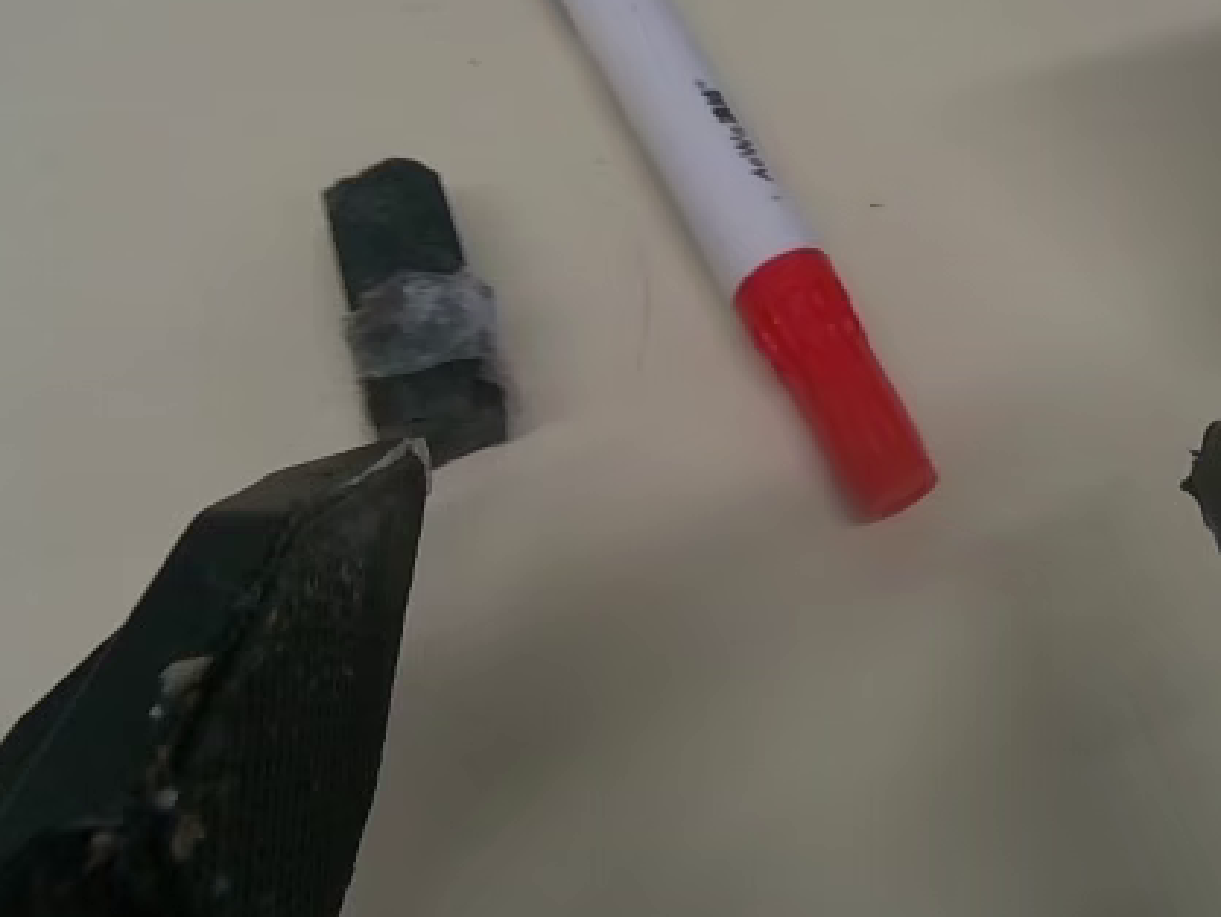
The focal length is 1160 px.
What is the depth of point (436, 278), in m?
0.140
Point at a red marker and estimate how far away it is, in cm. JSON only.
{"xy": [766, 261], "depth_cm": 15.2}
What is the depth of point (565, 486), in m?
0.141
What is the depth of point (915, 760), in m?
0.121
